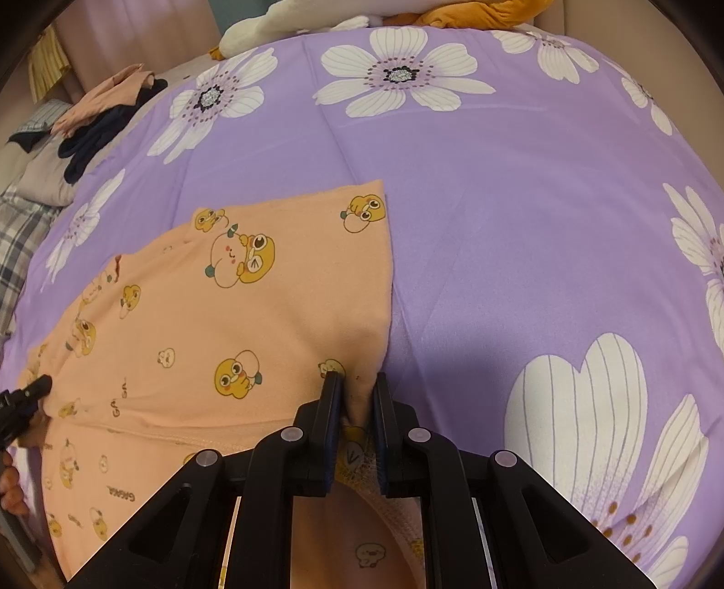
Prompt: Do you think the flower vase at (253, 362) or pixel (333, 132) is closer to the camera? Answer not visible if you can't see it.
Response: not visible

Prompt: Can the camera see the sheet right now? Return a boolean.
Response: True

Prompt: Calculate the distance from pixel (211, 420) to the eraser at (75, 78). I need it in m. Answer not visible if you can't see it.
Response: not visible

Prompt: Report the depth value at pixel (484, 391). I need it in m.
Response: 0.102 metres

